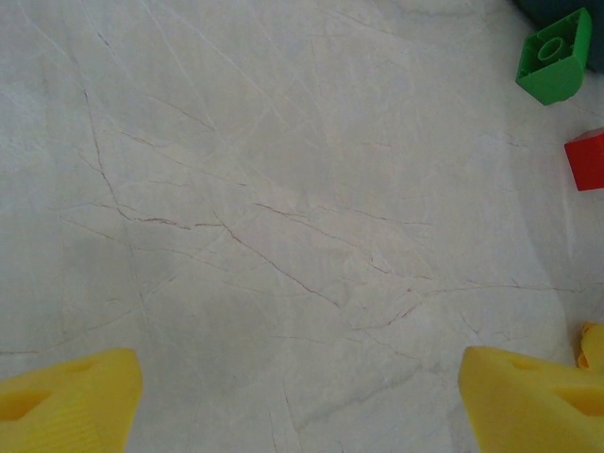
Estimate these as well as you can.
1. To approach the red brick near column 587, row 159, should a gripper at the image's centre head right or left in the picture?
Right
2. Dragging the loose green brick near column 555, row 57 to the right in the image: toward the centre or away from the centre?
Away from the centre
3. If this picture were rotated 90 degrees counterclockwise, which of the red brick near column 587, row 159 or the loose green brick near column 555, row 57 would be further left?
The loose green brick
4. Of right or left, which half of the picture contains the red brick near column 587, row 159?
Right
